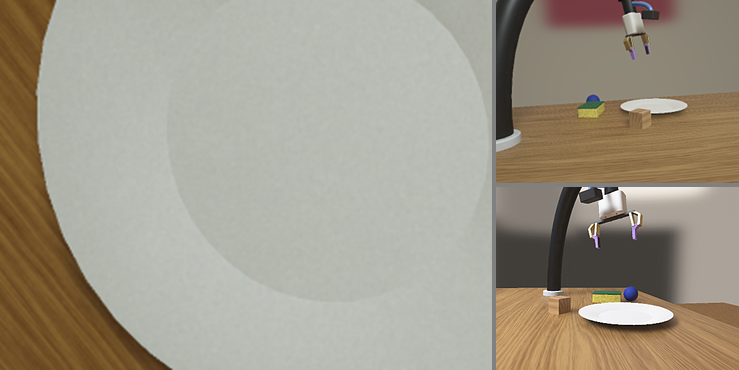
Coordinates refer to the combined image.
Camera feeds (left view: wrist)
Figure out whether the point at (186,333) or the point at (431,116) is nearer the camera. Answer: The point at (431,116).
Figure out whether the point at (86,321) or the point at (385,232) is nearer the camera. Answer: The point at (385,232).
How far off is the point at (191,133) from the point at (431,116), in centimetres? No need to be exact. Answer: 10cm.
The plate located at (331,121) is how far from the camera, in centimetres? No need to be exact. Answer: 30cm.
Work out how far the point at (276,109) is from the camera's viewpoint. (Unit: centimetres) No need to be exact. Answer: 31cm.
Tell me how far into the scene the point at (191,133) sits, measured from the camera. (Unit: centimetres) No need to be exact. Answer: 32cm.
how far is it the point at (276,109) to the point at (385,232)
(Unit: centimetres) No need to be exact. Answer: 7cm.
